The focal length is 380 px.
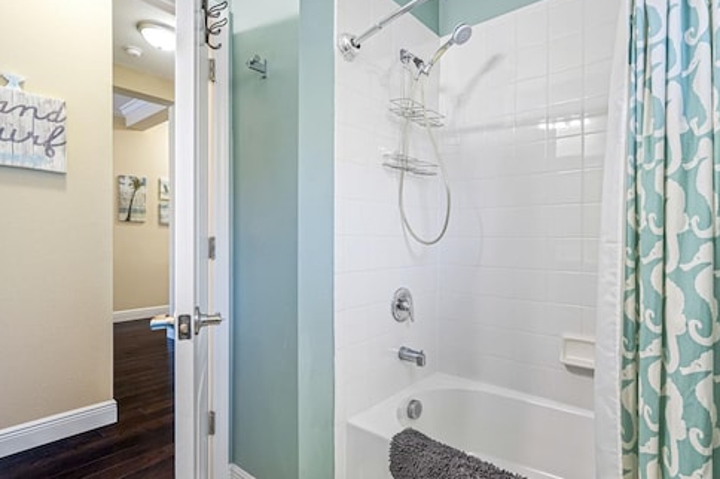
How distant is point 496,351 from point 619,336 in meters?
1.11

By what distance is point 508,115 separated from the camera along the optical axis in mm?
1794

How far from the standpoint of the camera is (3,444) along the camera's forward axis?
2.05m

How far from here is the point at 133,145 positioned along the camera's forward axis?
5.14 meters

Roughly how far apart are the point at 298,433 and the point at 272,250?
680 mm

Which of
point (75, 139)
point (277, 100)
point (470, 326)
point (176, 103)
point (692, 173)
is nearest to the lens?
point (692, 173)

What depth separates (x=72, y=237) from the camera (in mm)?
2318

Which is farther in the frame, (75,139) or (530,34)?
(75,139)

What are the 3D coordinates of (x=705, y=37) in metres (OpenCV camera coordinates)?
(0.69, -0.40, 0.70)

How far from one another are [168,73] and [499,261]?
352cm

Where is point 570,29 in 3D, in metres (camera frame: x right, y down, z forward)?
(0.92, -0.91, 1.59)

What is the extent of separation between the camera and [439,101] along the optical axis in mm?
2057

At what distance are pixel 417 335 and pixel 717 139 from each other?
4.84 feet

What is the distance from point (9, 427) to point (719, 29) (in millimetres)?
3100

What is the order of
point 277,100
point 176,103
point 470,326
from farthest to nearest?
point 470,326
point 277,100
point 176,103

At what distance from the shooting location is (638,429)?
2.48 ft

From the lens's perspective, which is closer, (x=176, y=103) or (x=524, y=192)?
(x=176, y=103)

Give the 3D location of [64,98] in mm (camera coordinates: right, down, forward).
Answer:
(-1586, -761, 2297)

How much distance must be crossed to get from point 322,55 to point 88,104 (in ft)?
5.38

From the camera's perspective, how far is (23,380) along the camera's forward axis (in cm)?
214

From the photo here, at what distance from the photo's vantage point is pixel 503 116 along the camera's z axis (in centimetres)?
181

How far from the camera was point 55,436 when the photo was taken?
2183 mm

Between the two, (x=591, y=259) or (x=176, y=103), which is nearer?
(x=176, y=103)
